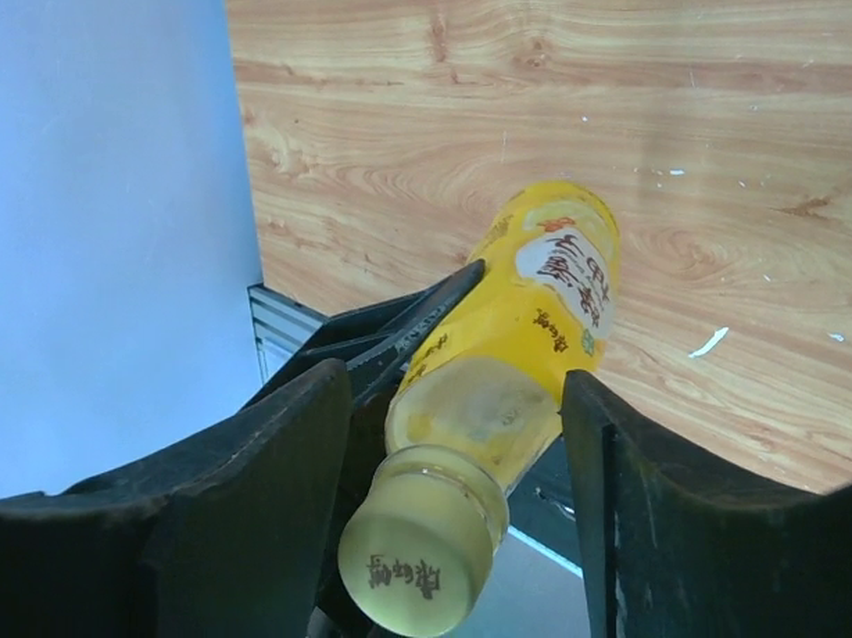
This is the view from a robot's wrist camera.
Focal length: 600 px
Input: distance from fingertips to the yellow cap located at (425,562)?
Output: 4.8 cm
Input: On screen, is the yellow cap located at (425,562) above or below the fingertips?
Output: below
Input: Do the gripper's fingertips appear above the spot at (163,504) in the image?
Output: yes
